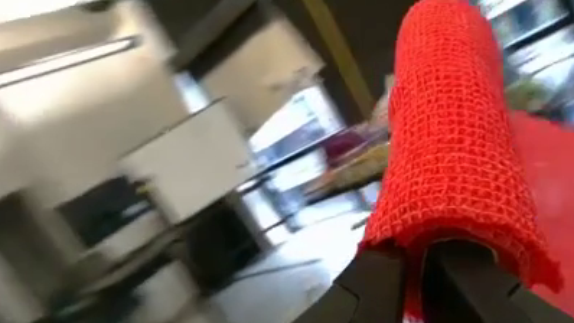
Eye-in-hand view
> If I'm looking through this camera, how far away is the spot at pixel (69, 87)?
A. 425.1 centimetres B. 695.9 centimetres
A
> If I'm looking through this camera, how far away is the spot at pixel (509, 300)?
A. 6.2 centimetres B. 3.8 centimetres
A
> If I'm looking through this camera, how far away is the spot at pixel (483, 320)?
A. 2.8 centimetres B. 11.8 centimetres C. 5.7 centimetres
C
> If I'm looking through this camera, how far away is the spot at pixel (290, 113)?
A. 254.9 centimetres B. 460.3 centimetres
B
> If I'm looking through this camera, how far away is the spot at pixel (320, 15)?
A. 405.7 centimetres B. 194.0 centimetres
A
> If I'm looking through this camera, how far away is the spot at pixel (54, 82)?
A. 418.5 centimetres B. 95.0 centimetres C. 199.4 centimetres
A
